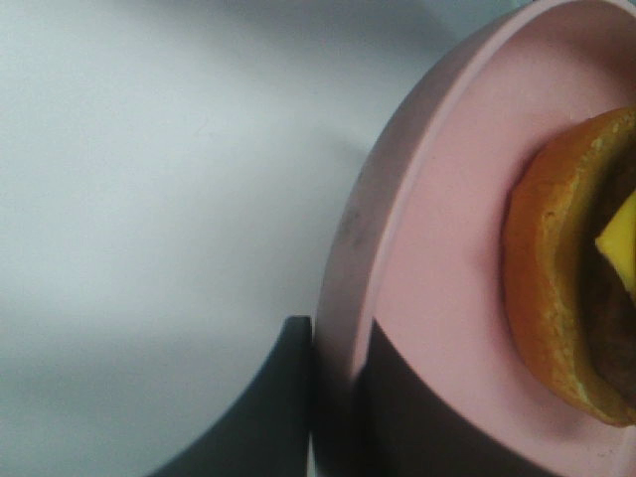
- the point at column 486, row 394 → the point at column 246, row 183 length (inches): 6
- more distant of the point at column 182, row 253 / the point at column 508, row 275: point at column 182, row 253
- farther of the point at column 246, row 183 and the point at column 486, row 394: point at column 246, row 183
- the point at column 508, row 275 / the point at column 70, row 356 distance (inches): 7
